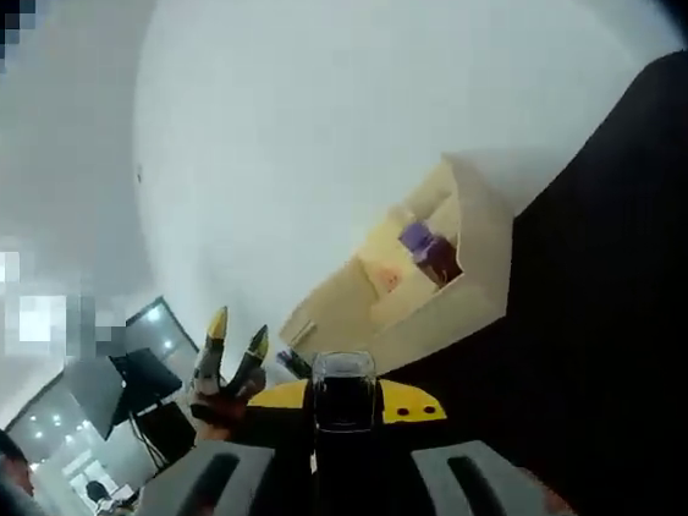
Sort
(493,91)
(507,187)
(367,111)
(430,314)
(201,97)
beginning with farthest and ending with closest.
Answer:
(201,97) → (367,111) → (507,187) → (493,91) → (430,314)

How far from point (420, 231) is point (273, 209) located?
0.466 m

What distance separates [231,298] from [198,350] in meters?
1.706

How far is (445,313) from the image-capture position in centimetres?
21.3

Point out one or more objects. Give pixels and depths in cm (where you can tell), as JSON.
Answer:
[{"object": "cream drawer cabinet", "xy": [466, 232], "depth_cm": 21.6}, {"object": "dark cosmetic bottle", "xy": [344, 391], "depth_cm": 9.5}, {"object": "black table", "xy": [626, 336]}, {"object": "purple-capped bottle", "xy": [419, 241], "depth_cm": 23.1}]

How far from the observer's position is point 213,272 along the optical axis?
40.10 inches

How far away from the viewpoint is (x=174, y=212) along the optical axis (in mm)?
1025

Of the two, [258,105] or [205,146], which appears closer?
[258,105]

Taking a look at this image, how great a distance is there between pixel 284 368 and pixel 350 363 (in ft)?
3.628

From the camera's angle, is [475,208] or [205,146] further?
[205,146]

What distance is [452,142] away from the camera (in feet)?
1.082

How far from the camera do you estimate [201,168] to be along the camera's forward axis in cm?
73.1

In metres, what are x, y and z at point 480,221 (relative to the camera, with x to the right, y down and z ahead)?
(0.148, -0.040, 0.250)

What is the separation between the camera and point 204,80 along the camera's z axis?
538 mm

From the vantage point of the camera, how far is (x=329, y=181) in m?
0.484

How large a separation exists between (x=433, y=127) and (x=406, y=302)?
0.849ft

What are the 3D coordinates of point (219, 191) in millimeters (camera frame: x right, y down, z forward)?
(-389, -209, 720)

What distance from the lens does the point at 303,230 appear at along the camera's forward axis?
0.586 m
